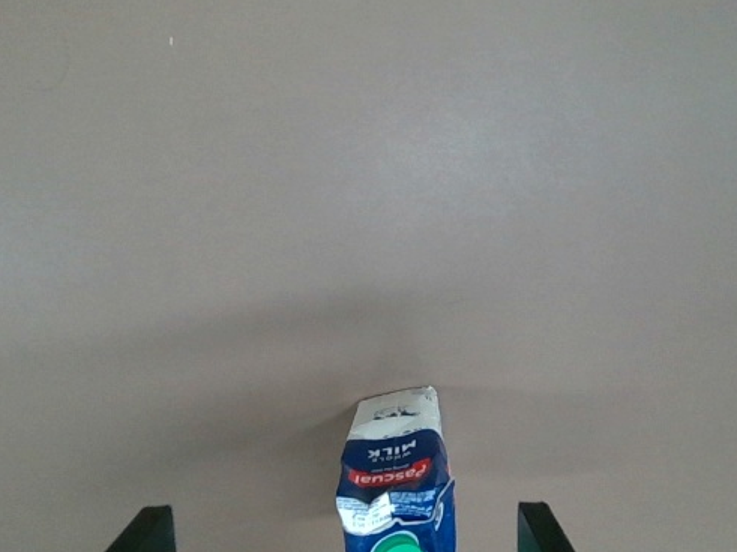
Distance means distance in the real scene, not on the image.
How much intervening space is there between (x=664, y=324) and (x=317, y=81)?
381 millimetres

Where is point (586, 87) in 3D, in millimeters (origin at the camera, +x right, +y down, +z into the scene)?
(189, -163, 504)

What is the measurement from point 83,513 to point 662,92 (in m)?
0.664

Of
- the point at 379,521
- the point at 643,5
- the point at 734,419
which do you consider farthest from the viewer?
the point at 734,419

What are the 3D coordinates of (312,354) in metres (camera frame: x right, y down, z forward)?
(-0.051, 0.073, 0.536)

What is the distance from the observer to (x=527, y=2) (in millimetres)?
498

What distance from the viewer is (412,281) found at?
1.726ft

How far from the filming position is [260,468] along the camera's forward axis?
1.801 feet

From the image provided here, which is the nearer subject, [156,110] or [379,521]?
[379,521]

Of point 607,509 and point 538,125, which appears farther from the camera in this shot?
point 607,509

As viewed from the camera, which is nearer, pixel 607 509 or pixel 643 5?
pixel 643 5

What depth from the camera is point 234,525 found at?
55.6 cm

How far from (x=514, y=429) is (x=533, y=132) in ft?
0.892

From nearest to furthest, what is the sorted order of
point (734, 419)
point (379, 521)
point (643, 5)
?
point (379, 521), point (643, 5), point (734, 419)

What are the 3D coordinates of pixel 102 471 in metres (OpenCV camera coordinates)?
(-0.255, 0.188, 0.554)

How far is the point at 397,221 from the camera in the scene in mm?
521

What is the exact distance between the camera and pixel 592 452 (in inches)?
21.16

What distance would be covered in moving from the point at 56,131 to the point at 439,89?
338mm

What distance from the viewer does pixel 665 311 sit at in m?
0.522

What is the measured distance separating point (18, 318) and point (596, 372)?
1.764 feet

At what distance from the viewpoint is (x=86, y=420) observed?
54.9 cm

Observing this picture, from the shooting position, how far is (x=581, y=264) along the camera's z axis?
20.46 inches

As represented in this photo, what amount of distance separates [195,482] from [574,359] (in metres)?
0.377
